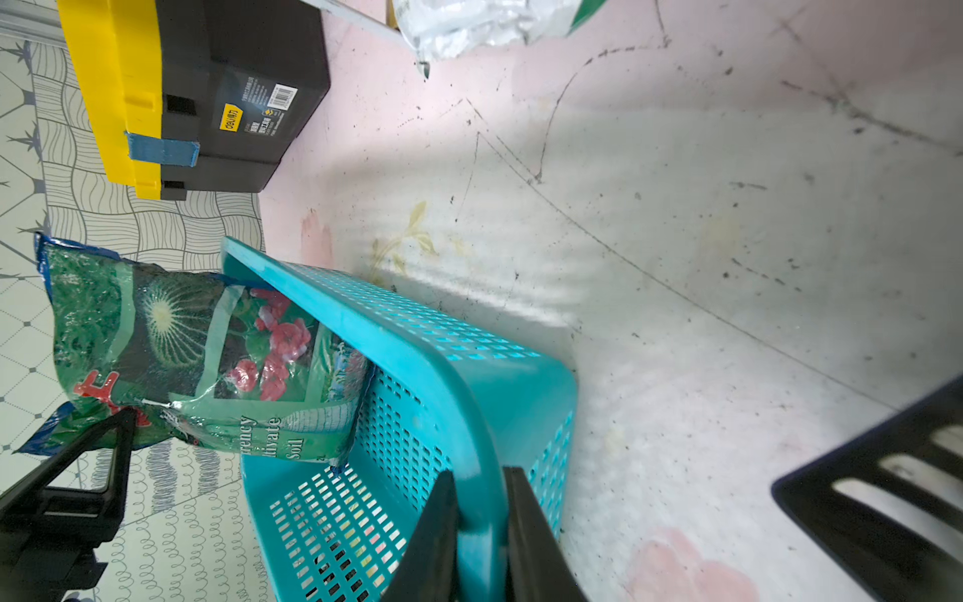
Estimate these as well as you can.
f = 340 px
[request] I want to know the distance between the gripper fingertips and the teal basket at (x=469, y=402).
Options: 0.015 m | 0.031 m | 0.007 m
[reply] 0.031 m
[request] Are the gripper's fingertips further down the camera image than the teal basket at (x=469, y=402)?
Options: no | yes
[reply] yes
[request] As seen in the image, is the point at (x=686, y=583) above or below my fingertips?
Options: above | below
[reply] below
